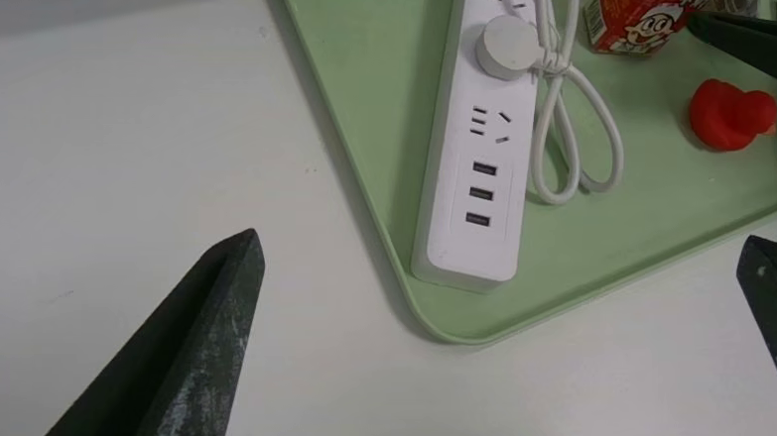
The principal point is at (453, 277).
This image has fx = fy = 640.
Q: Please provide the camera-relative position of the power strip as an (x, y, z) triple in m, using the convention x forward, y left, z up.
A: (0.335, -0.015, 0.082)
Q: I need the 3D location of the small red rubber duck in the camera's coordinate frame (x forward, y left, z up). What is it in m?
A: (0.399, -0.173, 0.103)
